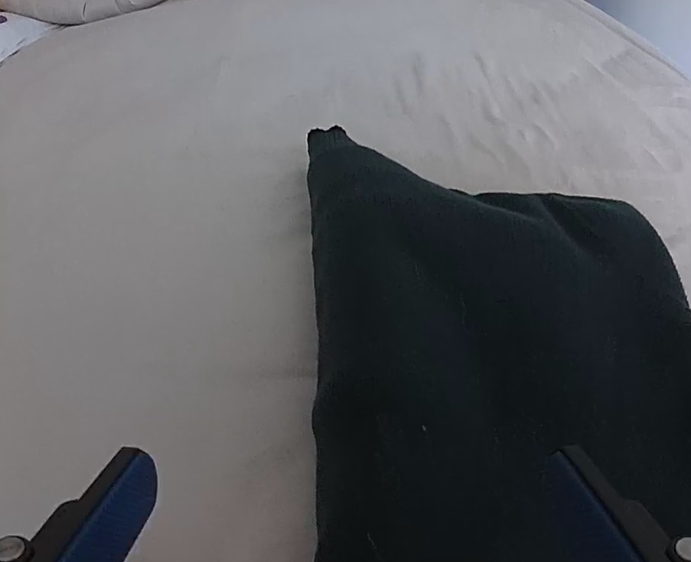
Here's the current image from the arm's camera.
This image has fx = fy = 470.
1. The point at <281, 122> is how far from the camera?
Roughly 19.3 inches.
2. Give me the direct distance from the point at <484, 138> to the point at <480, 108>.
Roughly 3.1 inches.
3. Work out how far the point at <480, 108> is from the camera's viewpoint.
Roughly 21.2 inches.
